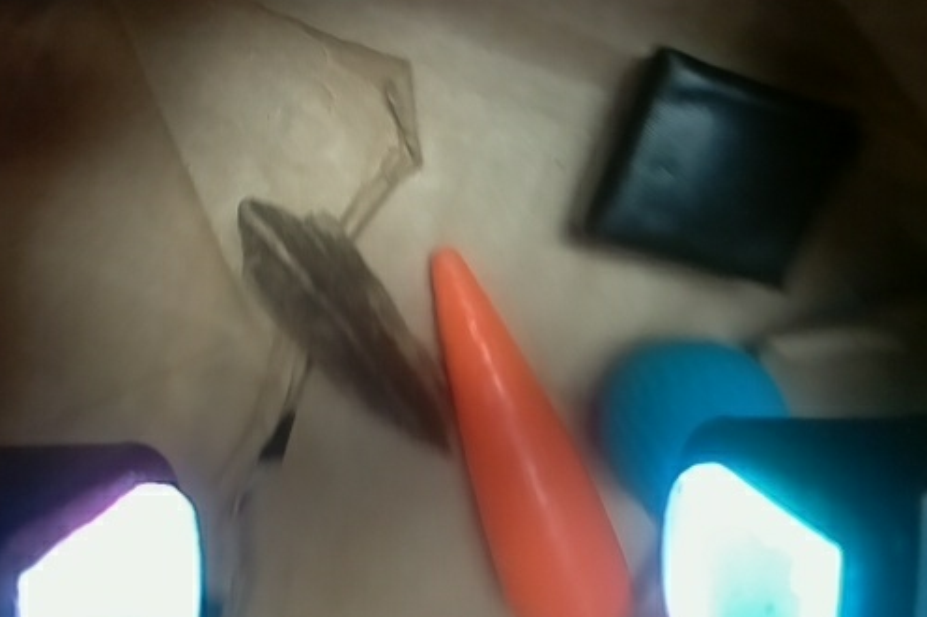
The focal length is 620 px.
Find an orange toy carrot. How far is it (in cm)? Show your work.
Location: (516, 462)
Edge pixels: (473, 499), (586, 461)
Apparent size = √((586 − 473)² + (499 − 461)²) = 119 px
Physical size ≈ 2.8 cm
Depth = focal length × physical size ÷ apparent size = 620 × 2.8 ÷ 119 = 14.6 cm
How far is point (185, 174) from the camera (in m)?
0.153
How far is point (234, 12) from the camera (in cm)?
15.0
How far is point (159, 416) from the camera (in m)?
0.151
